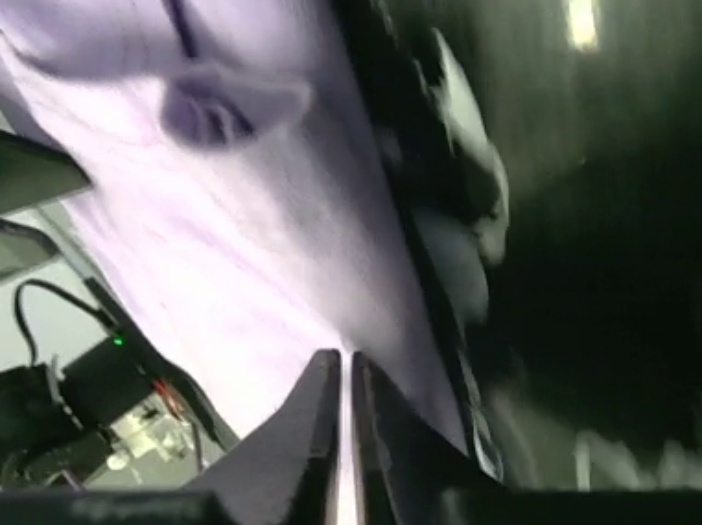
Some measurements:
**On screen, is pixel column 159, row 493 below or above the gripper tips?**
below

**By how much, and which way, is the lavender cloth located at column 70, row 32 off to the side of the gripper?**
left by 58 mm

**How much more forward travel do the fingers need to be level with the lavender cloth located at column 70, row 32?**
about 56 mm

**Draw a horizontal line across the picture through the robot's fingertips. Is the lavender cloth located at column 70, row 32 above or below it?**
above

